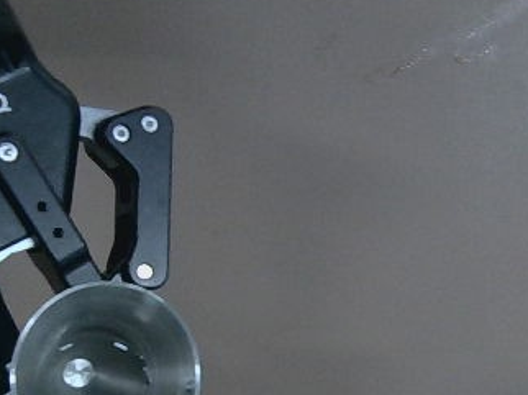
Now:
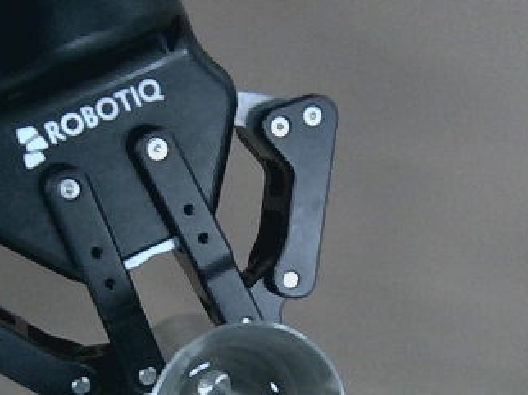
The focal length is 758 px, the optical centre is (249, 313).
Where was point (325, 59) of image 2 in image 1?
[225, 143]
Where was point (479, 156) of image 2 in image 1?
[371, 210]
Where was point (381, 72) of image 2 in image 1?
[275, 149]
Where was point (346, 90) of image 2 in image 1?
[246, 166]
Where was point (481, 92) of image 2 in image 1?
[365, 158]
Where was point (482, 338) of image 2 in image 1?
[394, 365]
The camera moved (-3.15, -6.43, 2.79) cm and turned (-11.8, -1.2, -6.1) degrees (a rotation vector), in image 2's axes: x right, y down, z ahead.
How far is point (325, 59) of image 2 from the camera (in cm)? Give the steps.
Match in image 1: (225, 143)
Lens distortion: small
Corrected for the turn = (225, 143) rotated by (11.8, 1.2, 6.1) degrees = (268, -32)
Parallax in y = -32 - 59 = -91 px
Pixels from centre = -32 - 313 = -345 px
Depth = (focal length * move down - pixels from centre * move ahead) / parallax = (758 * (-6.43) - (-345) * 2.79) / (-91) = (-4873.94 - (-962.55)) / (-91) = -3911.39 / (-91) = 43.0 cm
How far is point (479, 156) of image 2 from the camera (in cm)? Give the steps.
Match in image 1: (371, 210)
Lens distortion: small
Corrected for the turn = (371, 210) rotated by (11.8, 1.2, 6.1) degrees = (413, 59)
Parallax in y = 59 - 156 = -97 px
Pixels from centre = 59 - 313 = -254 px
Depth = (focal length * move down - pixels from centre * move ahead) / parallax = (758 * (-6.43) - (-254) * 2.79) / (-97) = (-4873.94 - (-708.66)) / (-97) = -4165.28 / (-97) = 42.9 cm
